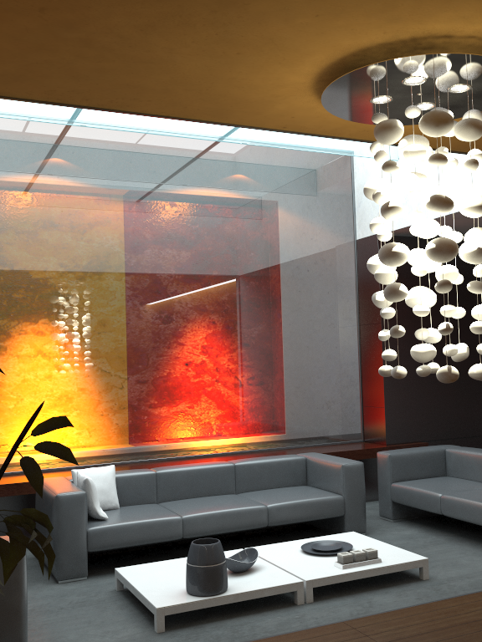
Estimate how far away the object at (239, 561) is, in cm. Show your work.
Opposite edges: (227, 568), (257, 552)
Physical span ≈ 23.9 cm
Apparent span = √((257 - 227)² + (568 - 552)²) = 34 px
Focal length ≈ 740 px
Depth = focal length · physical span / apparent span = 740 · 23.9 / 34 = 520.2 cm
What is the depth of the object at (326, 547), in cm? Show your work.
Opposite edges: (300, 547), (353, 547)
Physical span ≈ 39.6 cm
Apparent span = 353 - 300 = 53 px
Depth = focal length · physical span / apparent span = 740 · 39.6 / 53 = 552.9 cm
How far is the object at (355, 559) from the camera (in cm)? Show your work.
Opposite edges: (335, 562), (378, 554)
Physical span ≈ 30.4 cm
Apparent span = √((378 - 335)² + (562 - 554)²) = 44 px
Depth = focal length · physical span / apparent span = 740 · 30.4 / 44 = 511.3 cm
